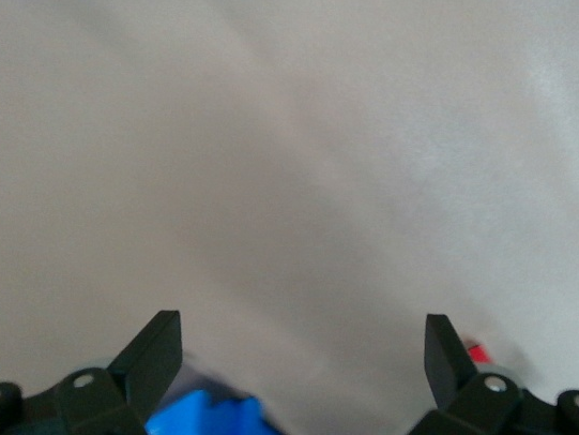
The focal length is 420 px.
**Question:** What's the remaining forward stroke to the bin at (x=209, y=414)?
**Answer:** 193 millimetres

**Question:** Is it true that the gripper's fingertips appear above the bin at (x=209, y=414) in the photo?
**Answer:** Yes

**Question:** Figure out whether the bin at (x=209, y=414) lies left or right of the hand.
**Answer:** Left

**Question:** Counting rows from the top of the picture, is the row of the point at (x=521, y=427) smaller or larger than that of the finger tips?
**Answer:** Larger

